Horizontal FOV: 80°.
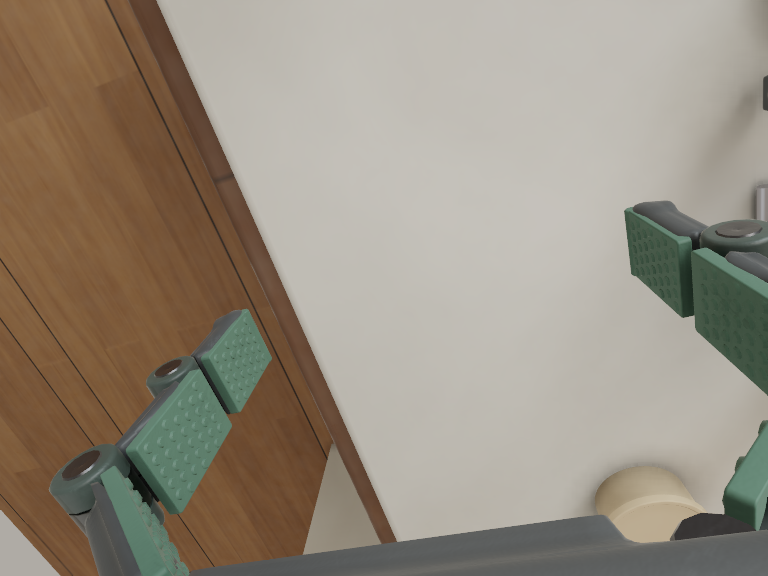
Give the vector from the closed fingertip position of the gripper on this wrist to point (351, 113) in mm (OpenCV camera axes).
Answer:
(-45, -153, 229)

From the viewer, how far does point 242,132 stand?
0.414m

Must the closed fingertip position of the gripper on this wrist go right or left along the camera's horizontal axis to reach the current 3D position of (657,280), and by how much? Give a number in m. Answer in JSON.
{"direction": "right", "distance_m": 0.065}

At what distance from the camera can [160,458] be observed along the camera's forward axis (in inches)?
4.68

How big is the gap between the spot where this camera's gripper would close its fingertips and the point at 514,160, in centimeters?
27.8

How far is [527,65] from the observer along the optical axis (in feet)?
1.219

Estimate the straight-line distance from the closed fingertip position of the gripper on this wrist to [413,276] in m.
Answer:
0.290

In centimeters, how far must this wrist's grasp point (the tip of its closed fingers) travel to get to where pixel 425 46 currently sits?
28.3

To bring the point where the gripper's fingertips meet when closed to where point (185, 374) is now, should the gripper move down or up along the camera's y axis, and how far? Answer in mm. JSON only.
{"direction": "down", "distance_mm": 26}

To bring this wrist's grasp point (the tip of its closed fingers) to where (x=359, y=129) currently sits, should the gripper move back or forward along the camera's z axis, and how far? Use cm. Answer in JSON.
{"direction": "forward", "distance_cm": 23.4}

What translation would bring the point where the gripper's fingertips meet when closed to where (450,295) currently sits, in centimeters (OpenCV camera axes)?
(5.1, 0.6, 29.5)

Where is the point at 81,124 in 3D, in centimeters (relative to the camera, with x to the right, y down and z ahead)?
(-79.2, -42.8, 120.1)

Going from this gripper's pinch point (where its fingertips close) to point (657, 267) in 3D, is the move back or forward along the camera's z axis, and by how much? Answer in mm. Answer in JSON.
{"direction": "back", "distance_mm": 35}

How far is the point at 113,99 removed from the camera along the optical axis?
1167mm

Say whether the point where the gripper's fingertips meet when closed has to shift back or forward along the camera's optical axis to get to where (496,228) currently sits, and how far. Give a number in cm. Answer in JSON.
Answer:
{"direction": "forward", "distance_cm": 26.1}

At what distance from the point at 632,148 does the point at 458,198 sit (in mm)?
151

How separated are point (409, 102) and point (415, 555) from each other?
389 millimetres

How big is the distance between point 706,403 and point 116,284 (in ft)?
4.857

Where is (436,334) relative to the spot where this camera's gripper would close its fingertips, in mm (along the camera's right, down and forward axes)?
(39, 48, 315)

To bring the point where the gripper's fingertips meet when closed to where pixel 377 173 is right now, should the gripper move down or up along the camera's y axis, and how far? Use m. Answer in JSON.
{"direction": "up", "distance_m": 0.106}
